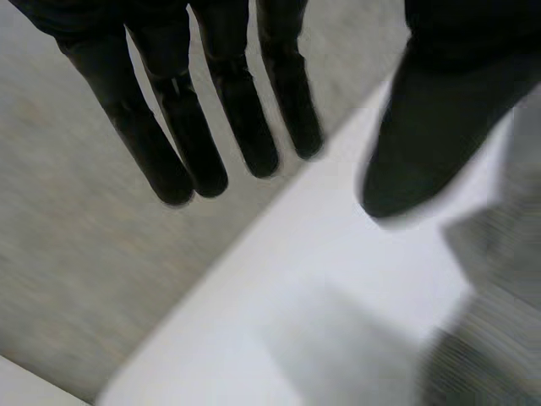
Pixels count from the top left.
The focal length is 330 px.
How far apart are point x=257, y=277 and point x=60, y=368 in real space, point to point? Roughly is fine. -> 40 cm
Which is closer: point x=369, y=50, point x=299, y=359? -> Point x=299, y=359
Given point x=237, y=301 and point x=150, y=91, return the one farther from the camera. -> Point x=150, y=91
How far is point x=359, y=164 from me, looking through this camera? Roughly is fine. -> 54 cm
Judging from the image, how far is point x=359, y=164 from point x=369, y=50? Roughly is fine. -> 36 cm
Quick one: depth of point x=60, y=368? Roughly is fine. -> 57 cm
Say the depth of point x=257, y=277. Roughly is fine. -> 50 cm
